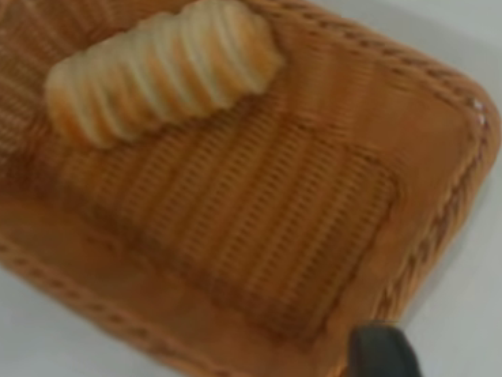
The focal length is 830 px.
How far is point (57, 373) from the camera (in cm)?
50.7
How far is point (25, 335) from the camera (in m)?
0.517
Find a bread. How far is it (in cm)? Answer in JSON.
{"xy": [181, 67], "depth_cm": 46.2}
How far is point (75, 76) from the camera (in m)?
0.488
